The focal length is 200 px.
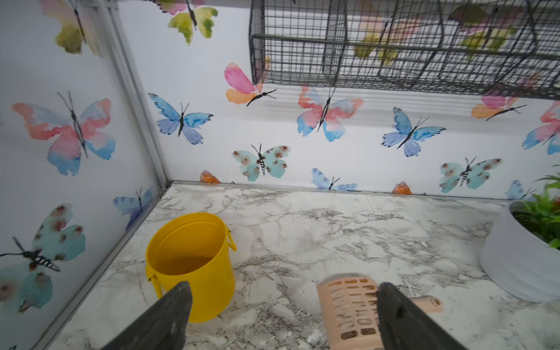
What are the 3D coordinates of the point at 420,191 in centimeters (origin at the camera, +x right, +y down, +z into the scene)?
(39.3, 3.5, 55.9)

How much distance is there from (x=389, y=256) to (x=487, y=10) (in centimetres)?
43.5

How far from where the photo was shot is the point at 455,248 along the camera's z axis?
401mm

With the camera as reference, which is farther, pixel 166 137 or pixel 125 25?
pixel 166 137

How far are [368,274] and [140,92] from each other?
1.938 ft

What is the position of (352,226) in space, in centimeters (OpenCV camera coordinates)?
(15.6, 9.9, 43.6)

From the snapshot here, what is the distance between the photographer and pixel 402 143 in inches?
19.30

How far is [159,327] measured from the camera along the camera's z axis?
70 millimetres

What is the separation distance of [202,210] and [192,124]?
0.644 ft

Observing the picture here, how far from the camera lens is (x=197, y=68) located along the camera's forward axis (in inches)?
16.21

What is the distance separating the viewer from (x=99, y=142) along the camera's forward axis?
1.275 feet

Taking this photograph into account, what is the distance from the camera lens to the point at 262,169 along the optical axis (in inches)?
21.12

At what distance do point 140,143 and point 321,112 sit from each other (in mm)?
443

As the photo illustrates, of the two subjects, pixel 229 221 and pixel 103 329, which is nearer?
pixel 103 329

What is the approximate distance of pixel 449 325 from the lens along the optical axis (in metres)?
0.294

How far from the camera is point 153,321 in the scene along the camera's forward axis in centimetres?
6.8

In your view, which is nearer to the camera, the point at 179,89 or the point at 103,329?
the point at 103,329
